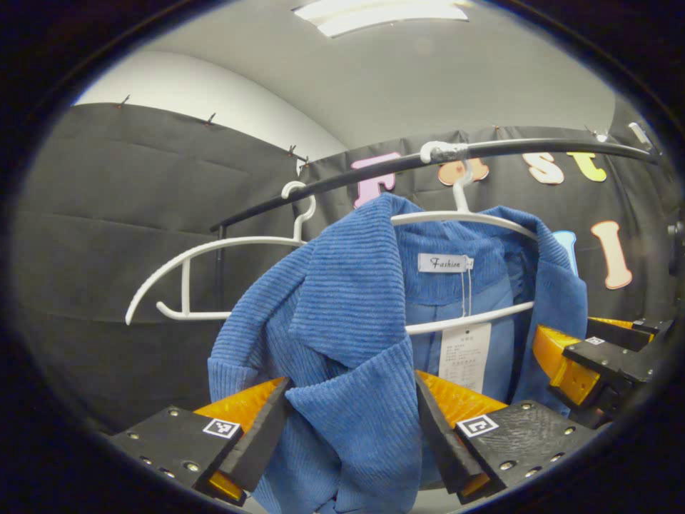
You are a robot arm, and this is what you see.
How far is it from the point at [412, 391] over to the point at [303, 248] (centimeters)?
The real-world distance between the point at [412, 391] and the point at [303, 248] is approximately 12.9 cm.
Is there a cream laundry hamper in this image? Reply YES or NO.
NO
